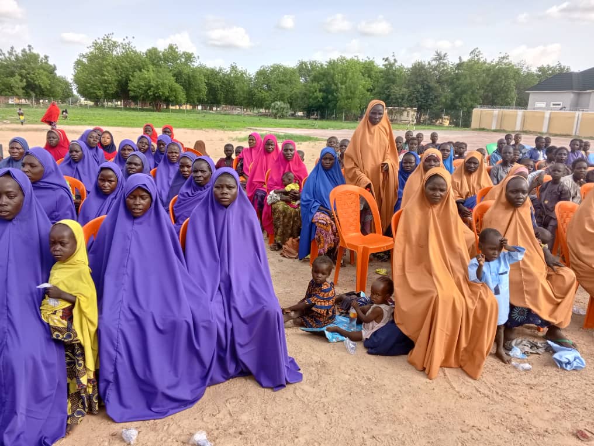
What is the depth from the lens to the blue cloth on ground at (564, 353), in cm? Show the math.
Edge pixels: (547, 341), (585, 367)
Real size across the line of sight ≈ 40.7 cm
Size in pixels = √((585 − 547)² + (367 − 341)²) = 46 px
Focal length ≈ 390 px
Distance from the camera = focal length × real size / size in pixels = 390 × 40.7 / 46 = 345.1 cm
